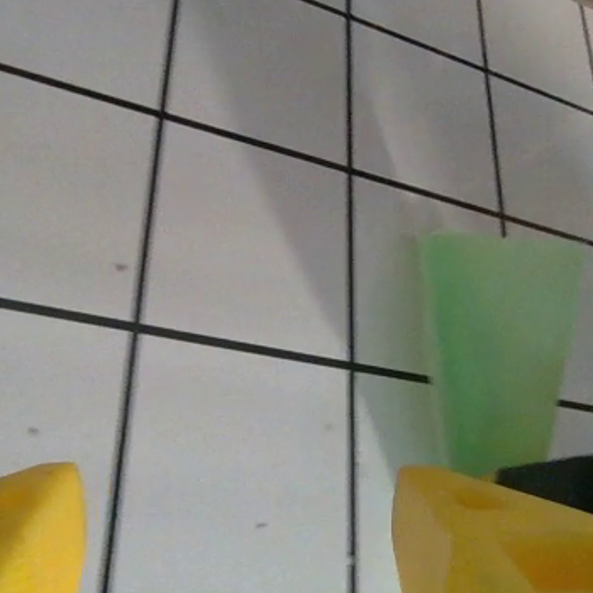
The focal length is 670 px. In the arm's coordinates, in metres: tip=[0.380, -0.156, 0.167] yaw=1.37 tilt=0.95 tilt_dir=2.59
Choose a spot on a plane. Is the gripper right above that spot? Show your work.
Plane: pixel (500, 343)
Where the gripper would land: (34, 524)
Error right in the picture ≈ 0.203 m
Error up in the picture ≈ 0.081 m
Picture right, in the arm's axes = (cos(yaw), sin(yaw)) = (cos(1.37), sin(1.37)) = (0.199, 0.980)
Picture up, in the arm's axes = (-sin(yaw), cos(yaw)) = (-0.980, 0.199)
Move = error right * picture right + error up * picture up = 0.203 * (0.199, 0.980) + 0.081 * (-0.980, 0.199) = (-0.039, 0.215) m
New position = tip + move = (0.380, -0.156) + (-0.039, 0.215) = (0.341, 0.059) m
Distance to move = sqrt((-0.039)^2 + 0.215^2) = 0.219 m
Lined up (within 0.02 m)? 0.219 >= 0.02, so no
